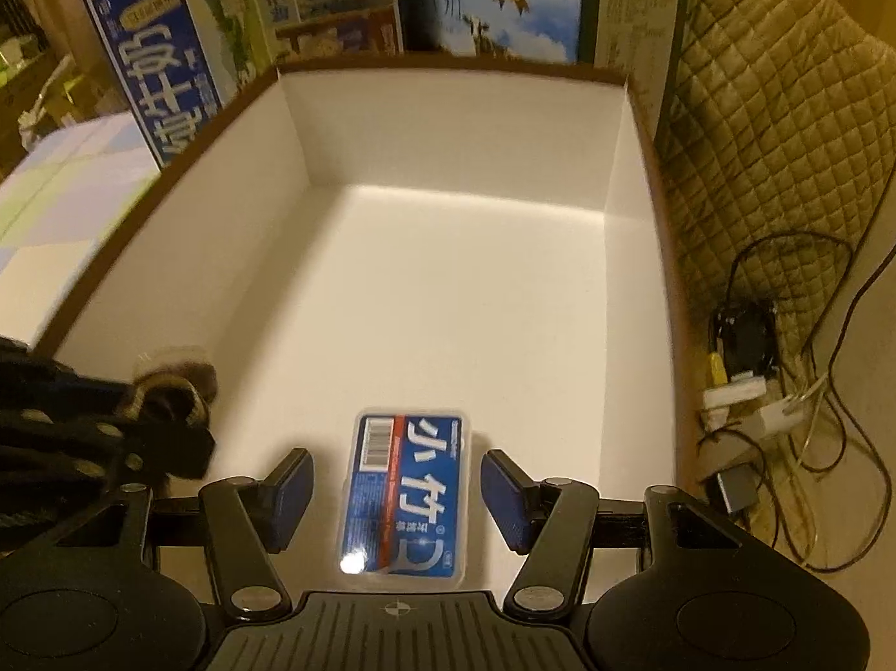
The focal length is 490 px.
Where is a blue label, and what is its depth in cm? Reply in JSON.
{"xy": [406, 461], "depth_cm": 21.3}
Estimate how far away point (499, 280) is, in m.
0.31
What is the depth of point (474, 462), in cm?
24.3
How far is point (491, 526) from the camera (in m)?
0.22
